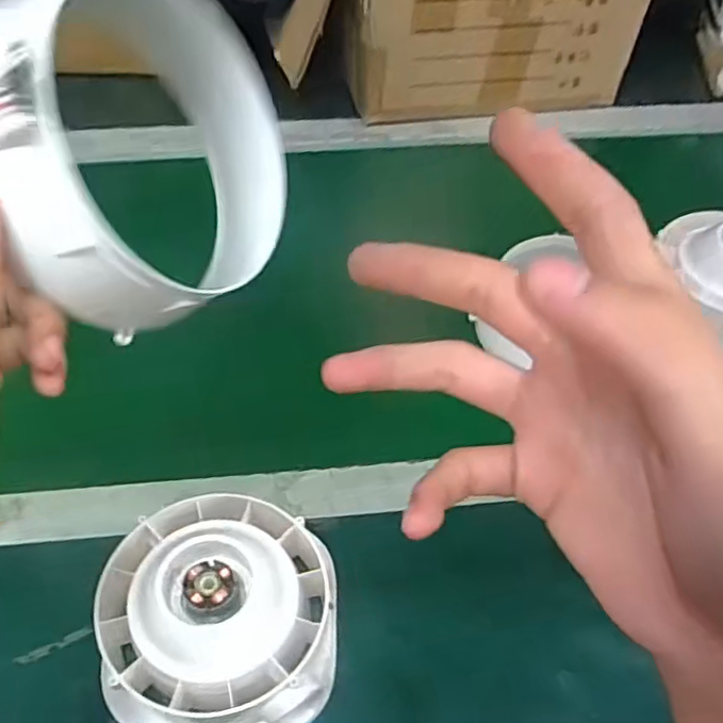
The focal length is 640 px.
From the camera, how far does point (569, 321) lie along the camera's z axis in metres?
0.14

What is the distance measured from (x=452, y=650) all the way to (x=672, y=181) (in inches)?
27.07

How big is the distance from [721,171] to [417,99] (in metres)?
0.38

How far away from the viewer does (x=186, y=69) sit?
30.6 cm

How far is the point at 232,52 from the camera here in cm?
28.8

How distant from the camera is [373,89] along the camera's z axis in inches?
28.01

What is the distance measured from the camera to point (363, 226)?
786 mm

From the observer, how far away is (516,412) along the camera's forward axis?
21.0 centimetres

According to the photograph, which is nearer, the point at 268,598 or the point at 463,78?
the point at 268,598

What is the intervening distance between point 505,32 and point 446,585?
1.799 feet

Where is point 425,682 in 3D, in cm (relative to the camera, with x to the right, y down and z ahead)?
(3.9, 19.8, 36.8)

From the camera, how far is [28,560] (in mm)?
390

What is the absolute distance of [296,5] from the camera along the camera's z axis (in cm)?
68.5

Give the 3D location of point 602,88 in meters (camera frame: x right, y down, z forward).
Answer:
(0.257, -0.284, 0.764)

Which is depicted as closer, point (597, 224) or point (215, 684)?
point (597, 224)

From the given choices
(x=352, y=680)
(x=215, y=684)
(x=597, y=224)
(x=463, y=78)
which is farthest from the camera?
(x=463, y=78)

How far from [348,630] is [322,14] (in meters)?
0.56

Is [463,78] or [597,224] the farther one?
[463,78]

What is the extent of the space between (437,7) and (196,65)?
434 mm

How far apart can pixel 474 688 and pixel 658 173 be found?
0.70 metres

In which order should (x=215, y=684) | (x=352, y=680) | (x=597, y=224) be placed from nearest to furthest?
(x=597, y=224) → (x=215, y=684) → (x=352, y=680)

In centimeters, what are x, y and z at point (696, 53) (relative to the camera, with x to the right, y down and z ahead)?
(37.9, -33.8, 81.7)

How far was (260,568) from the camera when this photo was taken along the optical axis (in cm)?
34.5
